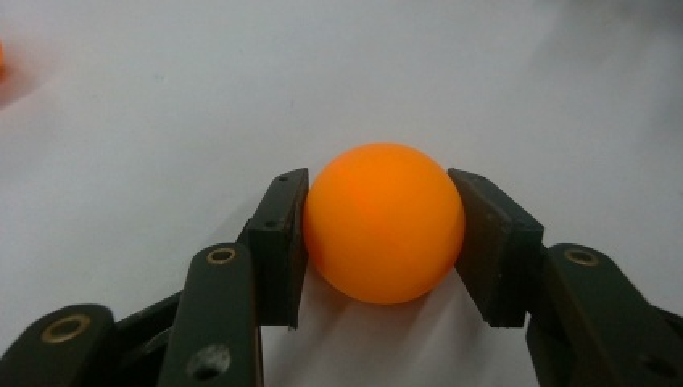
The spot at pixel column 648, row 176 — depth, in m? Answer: 0.127 m
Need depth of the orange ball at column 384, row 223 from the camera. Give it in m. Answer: 0.067 m
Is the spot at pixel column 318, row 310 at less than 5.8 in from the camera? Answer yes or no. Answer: yes
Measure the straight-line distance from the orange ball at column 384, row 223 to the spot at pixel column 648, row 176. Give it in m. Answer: 0.121 m
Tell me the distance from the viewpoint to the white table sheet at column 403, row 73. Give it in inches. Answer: 5.9 in
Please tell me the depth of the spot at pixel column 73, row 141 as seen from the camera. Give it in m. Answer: 0.127 m
